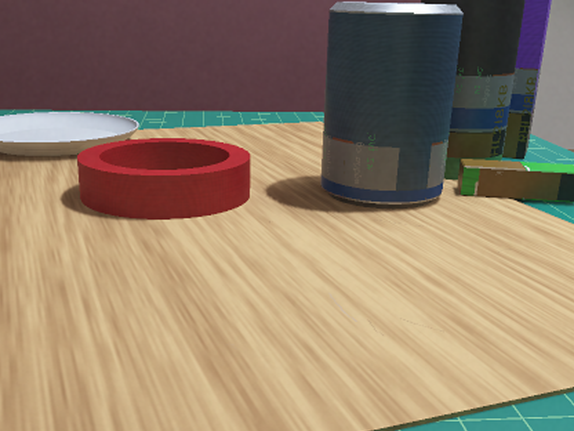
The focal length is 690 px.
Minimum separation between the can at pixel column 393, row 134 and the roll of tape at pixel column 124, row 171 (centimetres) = 4.4 cm
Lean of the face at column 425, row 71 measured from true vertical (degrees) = 0°
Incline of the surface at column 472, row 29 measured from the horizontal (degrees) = 90°
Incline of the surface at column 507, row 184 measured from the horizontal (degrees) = 90°
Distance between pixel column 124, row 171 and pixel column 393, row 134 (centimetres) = 14.7 cm
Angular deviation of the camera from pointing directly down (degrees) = 73°
